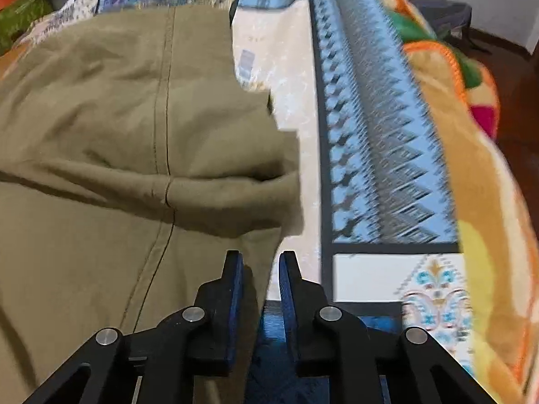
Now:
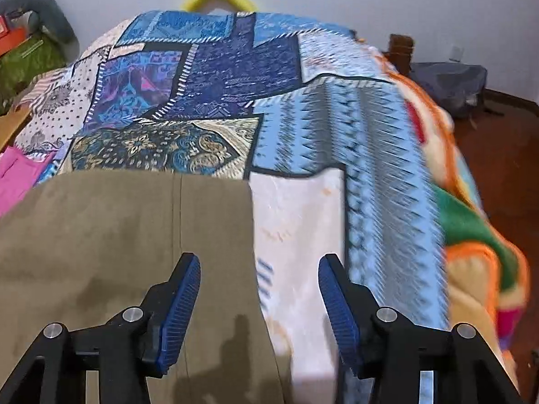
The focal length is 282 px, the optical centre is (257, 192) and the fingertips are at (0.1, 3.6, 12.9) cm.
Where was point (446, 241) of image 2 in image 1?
[403, 39]
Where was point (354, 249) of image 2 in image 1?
[322, 40]
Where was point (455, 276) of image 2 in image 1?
[417, 63]
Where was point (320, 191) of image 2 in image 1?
[292, 11]
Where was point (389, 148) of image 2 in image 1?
out of view
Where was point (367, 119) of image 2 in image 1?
out of view
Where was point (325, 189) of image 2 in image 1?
[295, 8]
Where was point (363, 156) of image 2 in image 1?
out of view
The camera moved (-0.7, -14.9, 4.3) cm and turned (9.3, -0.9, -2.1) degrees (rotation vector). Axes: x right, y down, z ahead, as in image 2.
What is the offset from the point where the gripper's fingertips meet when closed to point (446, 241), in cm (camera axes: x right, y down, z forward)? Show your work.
In image 1: (403, 39)
Lens distortion: too large to triangulate
Depth ≈ 19.3 cm
Right of the camera ≈ 15.7 cm
Down from the camera ≈ 4.1 cm
From the fingertips = (right, down, depth) − fingertips = (15.7, 4.1, 19.3) − (0.1, 3.6, 12.9) = (15.6, 0.5, 6.4) cm
Between the fingers? no
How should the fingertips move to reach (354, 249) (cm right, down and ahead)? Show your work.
In image 1: (322, 40)
Lens distortion: too large to triangulate
Depth ≈ 21.0 cm
Right of the camera ≈ 7.6 cm
Down from the camera ≈ 4.5 cm
From the fingertips = (right, down, depth) − fingertips = (7.6, 4.5, 21.0) − (0.1, 3.6, 12.9) = (7.5, 0.9, 8.1) cm
Between the fingers? no
